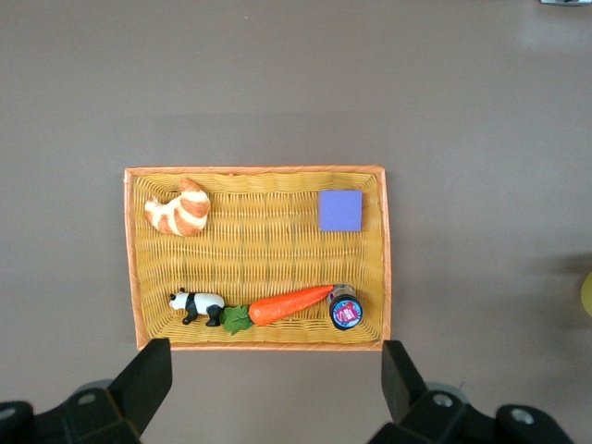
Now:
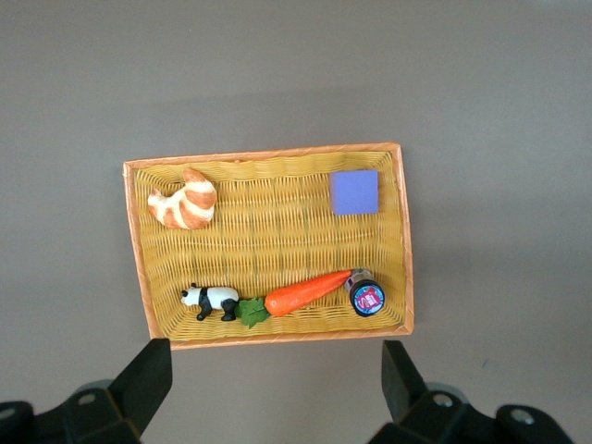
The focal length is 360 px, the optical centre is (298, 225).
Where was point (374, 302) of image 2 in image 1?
[351, 316]
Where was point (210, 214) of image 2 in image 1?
[202, 222]
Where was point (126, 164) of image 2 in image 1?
[127, 170]
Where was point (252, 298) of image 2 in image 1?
[237, 306]
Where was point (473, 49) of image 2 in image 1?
[459, 85]
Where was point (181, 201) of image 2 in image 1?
[176, 208]
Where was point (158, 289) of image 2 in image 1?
[148, 291]
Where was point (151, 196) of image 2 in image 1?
[148, 202]
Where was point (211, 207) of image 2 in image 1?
[204, 216]
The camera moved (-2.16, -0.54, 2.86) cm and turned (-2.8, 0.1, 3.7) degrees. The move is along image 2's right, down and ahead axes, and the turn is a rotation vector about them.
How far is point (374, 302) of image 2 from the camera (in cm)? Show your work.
Same point in image 1: (351, 316)
Lens distortion: small
Without the rotation = (351, 316) rotated by (2.8, -0.1, -3.7) degrees = (355, 294)
Shift in x = 355 - 374 = -19 px
Pixels from centre = 355 - 298 = 57 px
Depth = (focal length * move right - pixels from centre * move ahead) / shift = (360 * (-2.16) - 57 * 2.86) / (-19) = (-777.6 - 163.02) / (-19) = -940.62 / (-19) = 49.5 cm
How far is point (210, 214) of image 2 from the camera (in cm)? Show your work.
Same point in image 1: (202, 222)
Lens distortion: small
Without the rotation = (202, 222) rotated by (2.8, -0.1, -3.7) degrees = (201, 211)
Shift in x = 201 - 210 = -9 px, too small to triangulate
Depth by eye ~ 53.8 cm
